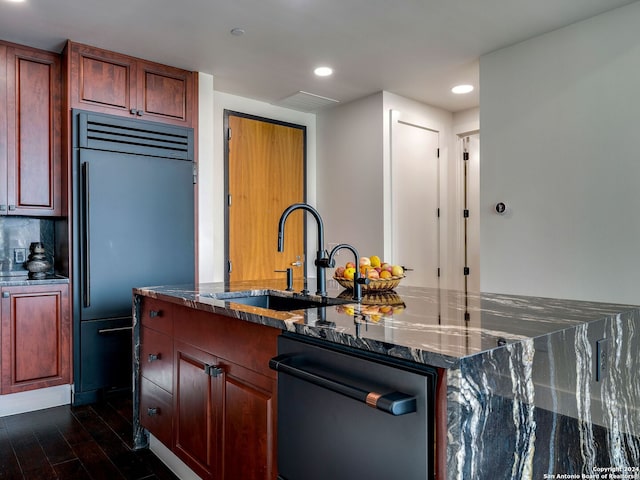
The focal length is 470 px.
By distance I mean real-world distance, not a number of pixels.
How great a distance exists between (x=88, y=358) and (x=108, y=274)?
23.5 inches

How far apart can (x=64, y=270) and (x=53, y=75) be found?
1405 millimetres

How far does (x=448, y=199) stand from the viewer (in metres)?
5.03

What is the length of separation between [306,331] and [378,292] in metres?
0.95

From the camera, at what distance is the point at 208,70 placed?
3.81 meters

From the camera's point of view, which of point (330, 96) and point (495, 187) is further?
point (330, 96)

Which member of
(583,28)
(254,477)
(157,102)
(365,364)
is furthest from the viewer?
(157,102)

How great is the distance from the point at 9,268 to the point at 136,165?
3.98 ft

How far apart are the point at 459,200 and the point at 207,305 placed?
12.6 feet

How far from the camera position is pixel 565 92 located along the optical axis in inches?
120

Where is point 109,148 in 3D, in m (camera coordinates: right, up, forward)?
(-1.51, 0.65, 3.35)

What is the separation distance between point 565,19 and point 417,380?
2.91 meters

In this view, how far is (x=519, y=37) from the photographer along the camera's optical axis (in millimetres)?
3193

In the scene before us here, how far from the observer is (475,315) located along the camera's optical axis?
1.45 meters

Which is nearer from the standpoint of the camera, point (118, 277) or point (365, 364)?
point (365, 364)

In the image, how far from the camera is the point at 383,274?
216cm

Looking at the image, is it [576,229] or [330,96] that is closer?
[576,229]

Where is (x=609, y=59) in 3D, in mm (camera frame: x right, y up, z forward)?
(1753, 1093, 2830)

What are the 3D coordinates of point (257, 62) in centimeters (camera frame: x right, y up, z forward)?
(-49, 138, 365)

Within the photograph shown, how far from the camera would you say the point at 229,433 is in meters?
1.66

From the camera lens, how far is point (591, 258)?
9.59 ft

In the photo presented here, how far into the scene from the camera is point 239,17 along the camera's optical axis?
9.55 feet

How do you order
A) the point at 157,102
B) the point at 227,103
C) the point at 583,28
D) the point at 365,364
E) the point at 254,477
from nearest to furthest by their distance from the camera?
the point at 365,364 < the point at 254,477 < the point at 583,28 < the point at 157,102 < the point at 227,103
